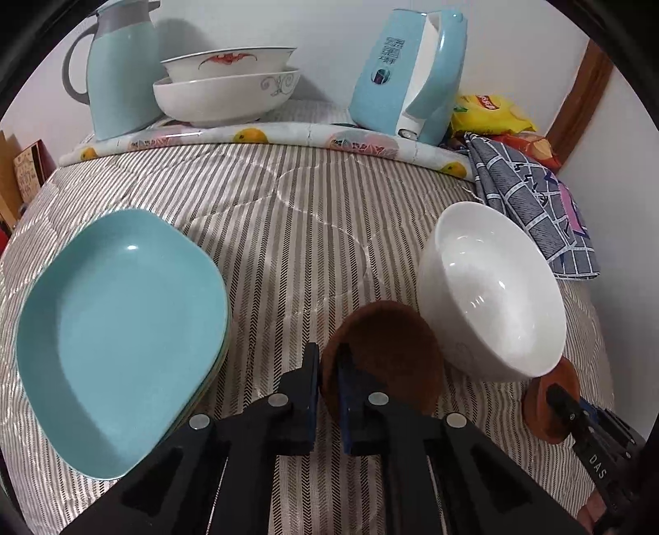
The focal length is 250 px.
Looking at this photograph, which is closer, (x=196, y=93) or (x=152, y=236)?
(x=152, y=236)

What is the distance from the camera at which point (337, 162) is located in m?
0.244

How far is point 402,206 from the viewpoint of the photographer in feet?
0.736

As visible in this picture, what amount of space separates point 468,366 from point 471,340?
0.084ft

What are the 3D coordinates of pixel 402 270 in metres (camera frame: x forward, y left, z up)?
(0.184, -0.058, 0.012)

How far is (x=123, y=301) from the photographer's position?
0.120 m

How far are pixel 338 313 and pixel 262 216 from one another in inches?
3.75

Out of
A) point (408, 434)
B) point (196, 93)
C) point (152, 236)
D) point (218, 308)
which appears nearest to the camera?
point (408, 434)

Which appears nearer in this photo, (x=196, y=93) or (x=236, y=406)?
(x=236, y=406)

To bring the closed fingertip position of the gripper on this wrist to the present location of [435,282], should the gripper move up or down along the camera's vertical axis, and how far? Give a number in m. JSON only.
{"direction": "up", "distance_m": 0.037}

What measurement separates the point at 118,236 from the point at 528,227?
1.184 ft

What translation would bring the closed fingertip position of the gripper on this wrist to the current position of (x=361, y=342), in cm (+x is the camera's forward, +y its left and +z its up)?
(0.1, -1.9, 0.5)

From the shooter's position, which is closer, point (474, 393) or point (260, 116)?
point (474, 393)

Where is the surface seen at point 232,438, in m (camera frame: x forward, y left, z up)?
(0.065, 0.029, -0.047)

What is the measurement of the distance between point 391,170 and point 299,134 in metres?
0.108

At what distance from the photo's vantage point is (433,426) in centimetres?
6.8

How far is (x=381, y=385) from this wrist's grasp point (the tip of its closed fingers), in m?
0.047

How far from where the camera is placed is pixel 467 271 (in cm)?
16.7

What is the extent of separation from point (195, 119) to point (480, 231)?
30.1cm

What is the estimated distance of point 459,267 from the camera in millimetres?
164

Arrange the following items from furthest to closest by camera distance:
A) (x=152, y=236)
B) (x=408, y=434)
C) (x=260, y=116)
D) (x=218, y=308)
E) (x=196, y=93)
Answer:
(x=260, y=116) → (x=196, y=93) → (x=152, y=236) → (x=218, y=308) → (x=408, y=434)

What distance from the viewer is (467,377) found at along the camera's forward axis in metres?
0.148

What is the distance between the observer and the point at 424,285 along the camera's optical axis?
12.9 cm

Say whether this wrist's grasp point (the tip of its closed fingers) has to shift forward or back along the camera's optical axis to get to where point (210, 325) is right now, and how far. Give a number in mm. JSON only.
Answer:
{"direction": "back", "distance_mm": 23}

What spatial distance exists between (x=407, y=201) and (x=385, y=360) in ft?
0.546

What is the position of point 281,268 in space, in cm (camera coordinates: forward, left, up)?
(16.6, 3.0, 1.2)

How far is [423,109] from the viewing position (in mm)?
215
